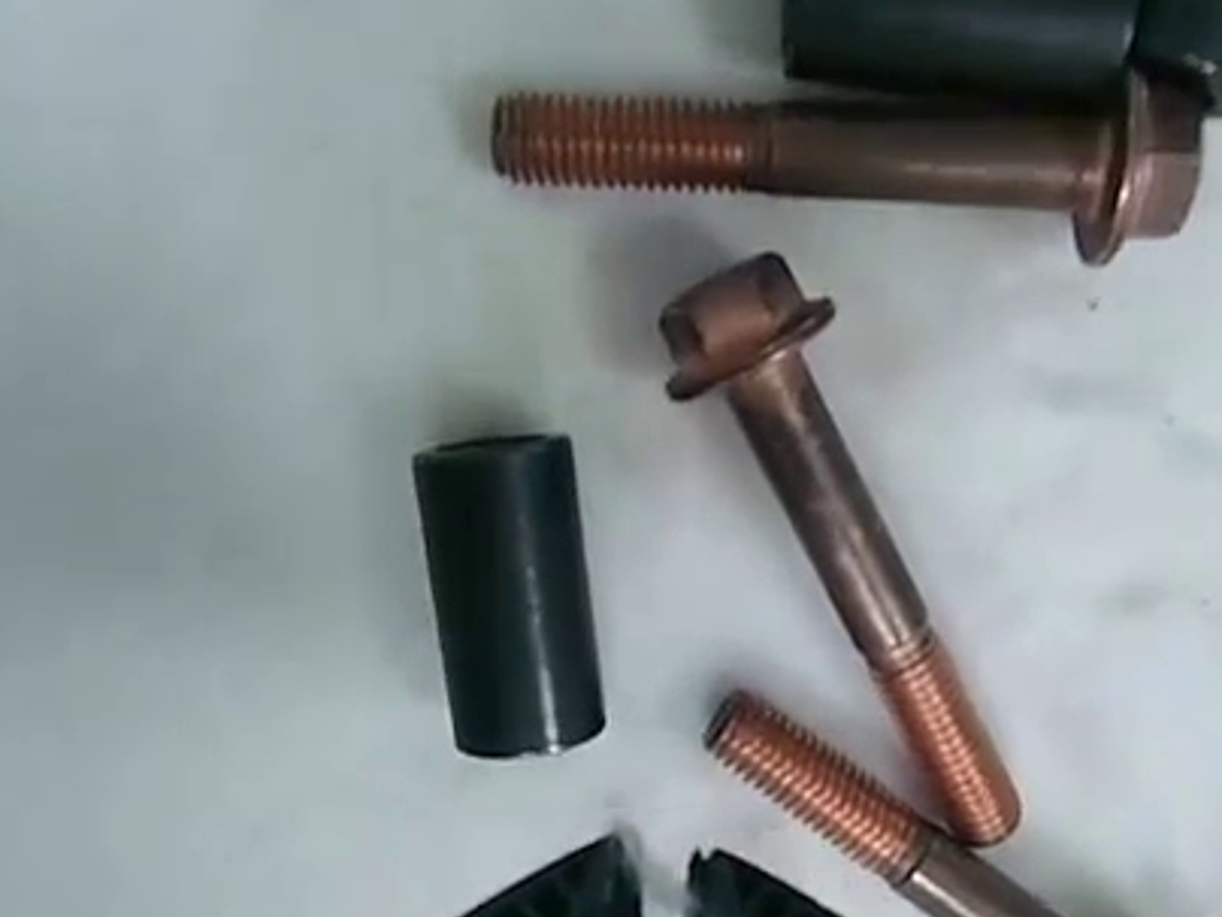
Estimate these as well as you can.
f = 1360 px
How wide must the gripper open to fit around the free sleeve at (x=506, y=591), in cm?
1.7 centimeters.

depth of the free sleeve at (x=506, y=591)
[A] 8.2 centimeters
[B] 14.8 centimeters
[B] 14.8 centimeters

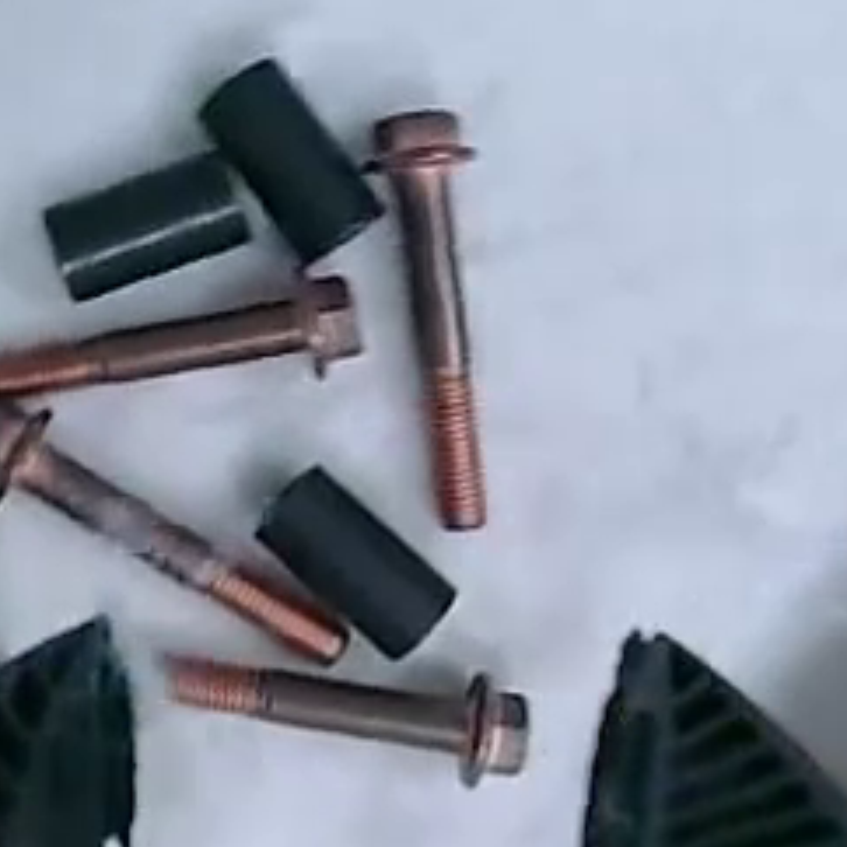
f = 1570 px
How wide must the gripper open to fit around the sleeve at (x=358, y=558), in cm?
1.8 centimeters.

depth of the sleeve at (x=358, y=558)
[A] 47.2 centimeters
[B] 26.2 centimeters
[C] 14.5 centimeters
[B] 26.2 centimeters

